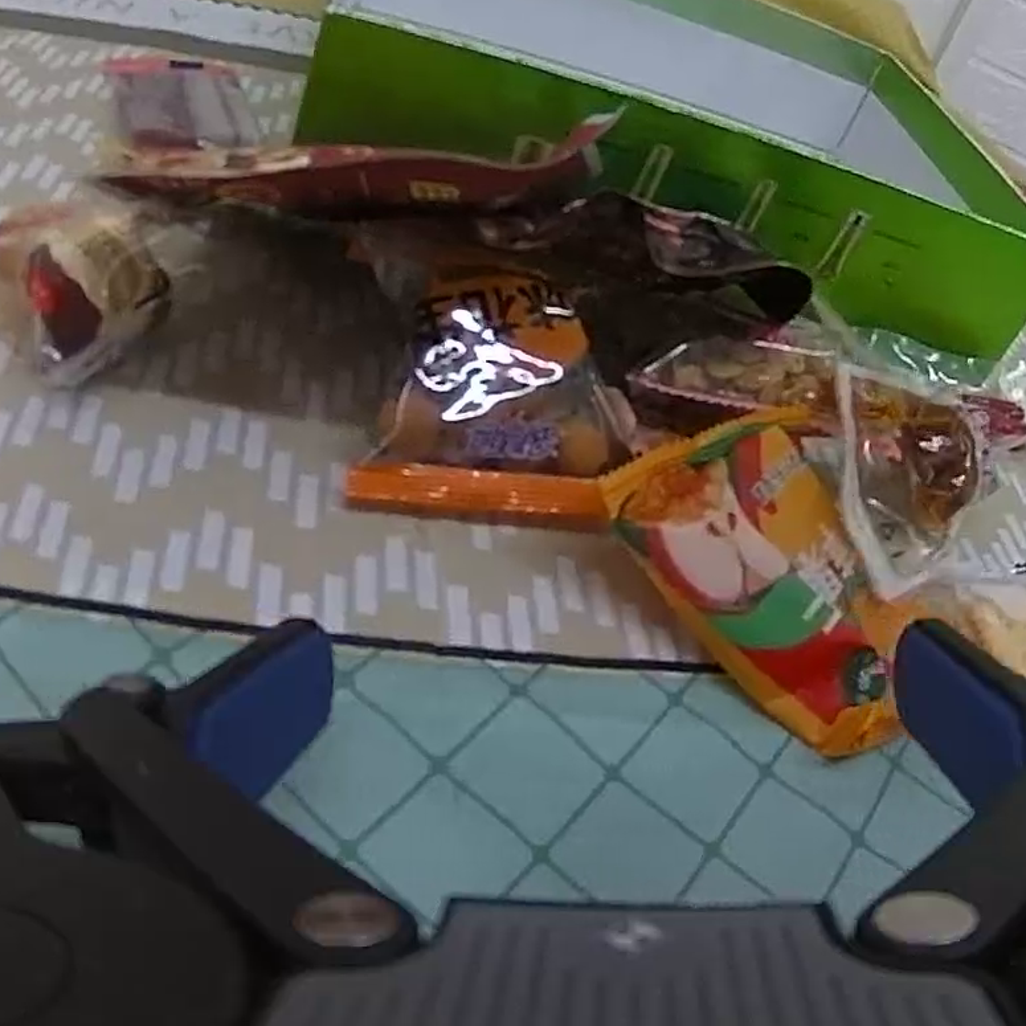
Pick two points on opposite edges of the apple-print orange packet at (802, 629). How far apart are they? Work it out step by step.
Real span ≈ 8.5 cm
Edges: (688, 438), (873, 746)
Apparent span = √((873 - 688)² + (746 - 438)²) = 359 px
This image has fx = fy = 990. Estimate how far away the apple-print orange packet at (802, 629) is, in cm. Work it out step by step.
Distance = focal length · real span / apparent span = 990 · 8.5 / 359 = 23.4 cm
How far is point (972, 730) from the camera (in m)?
0.113
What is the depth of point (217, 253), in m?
0.268
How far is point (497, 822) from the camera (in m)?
0.171
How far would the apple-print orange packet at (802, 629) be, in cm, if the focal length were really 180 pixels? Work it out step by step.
Distance = focal length · real span / apparent span = 180 · 8.5 / 359 = 4.3 cm
